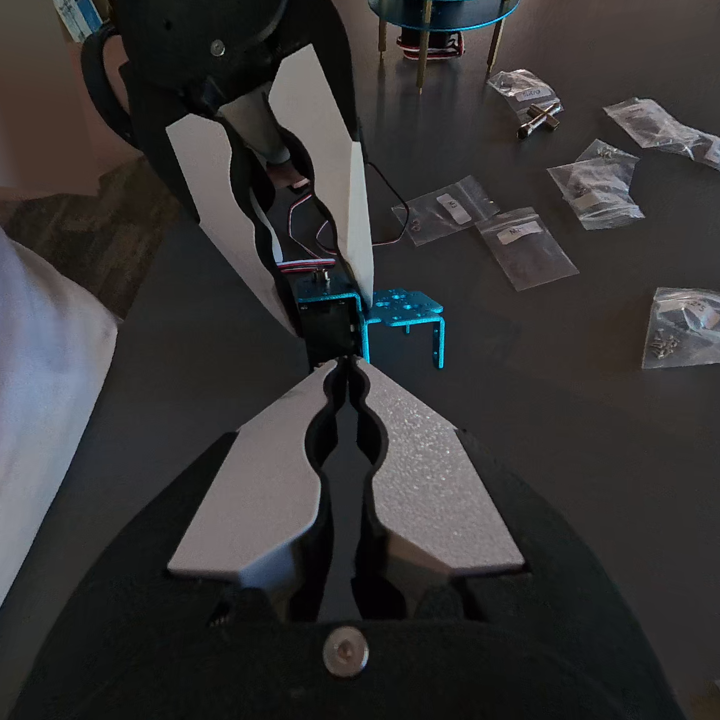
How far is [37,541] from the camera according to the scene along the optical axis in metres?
0.165

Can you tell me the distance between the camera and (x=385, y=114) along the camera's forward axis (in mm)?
331

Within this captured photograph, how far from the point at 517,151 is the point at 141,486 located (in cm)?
33.9

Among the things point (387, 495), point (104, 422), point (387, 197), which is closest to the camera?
point (387, 495)

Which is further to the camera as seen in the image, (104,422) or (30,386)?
(104,422)

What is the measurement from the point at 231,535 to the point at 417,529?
0.035 metres

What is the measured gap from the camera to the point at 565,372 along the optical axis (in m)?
0.205

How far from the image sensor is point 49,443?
0.541 ft

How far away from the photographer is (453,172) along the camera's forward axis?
0.956 ft

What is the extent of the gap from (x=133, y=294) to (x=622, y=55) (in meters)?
1.720

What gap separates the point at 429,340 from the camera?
8.58 inches

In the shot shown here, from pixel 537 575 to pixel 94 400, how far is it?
22.1cm

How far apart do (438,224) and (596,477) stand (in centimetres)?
18.2

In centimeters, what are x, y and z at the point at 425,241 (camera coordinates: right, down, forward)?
(4.3, -7.7, 25.7)

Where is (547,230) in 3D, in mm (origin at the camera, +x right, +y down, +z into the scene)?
(123, -83, 257)

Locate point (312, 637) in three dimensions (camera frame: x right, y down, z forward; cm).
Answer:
(-0.7, 3.9, 4.8)

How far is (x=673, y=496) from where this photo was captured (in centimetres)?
17.0

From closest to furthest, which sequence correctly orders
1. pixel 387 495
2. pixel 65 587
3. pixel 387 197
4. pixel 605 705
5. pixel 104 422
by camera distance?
pixel 605 705 → pixel 387 495 → pixel 65 587 → pixel 104 422 → pixel 387 197

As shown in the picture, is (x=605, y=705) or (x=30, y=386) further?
(x=30, y=386)

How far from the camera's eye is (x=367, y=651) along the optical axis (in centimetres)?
4.7

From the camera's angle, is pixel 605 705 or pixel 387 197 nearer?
pixel 605 705

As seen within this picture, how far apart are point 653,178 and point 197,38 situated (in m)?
0.297

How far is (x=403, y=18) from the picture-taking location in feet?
1.005
